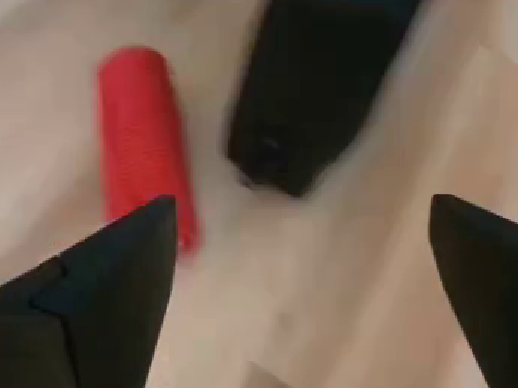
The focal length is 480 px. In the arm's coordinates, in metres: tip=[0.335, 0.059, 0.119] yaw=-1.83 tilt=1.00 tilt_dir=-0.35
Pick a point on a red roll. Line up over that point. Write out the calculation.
Red roll: pixel (142, 144)
Going straight down, the gripper lands at: (248, 353)
Error right in the image ≈ -0.055 m
Error up in the image ≈ 0.080 m
Image right, in the arm's axes = (cos(yaw), sin(yaw)) = (cos(-1.83), sin(-1.83)) = (-0.256, -0.967)
Image up, in the arm's axes = (-sin(yaw), cos(yaw)) = (0.967, -0.256)
Move = error right × image right + error up × image up = -0.055 × (-0.256, -0.967) + 0.080 × (0.967, -0.256) = (0.091, 0.033) m
Target = tip + move = (0.335, 0.059) + (0.091, 0.033) = (0.426, 0.092) m
Distance to move = √(0.091² + 0.033²) = 0.097 m
Lined up before the move (within 0.02 m)? 0.097 ≥ 0.02, so no
